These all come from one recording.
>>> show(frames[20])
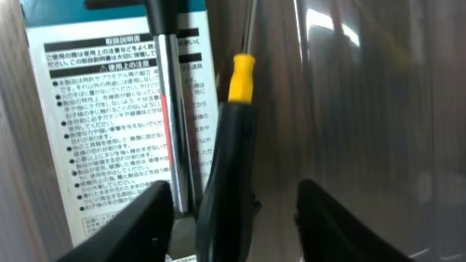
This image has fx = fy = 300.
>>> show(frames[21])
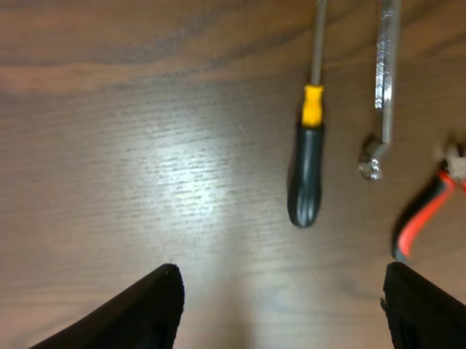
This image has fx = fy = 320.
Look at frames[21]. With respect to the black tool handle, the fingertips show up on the left side of the frame.
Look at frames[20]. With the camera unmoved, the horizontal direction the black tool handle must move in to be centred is right.
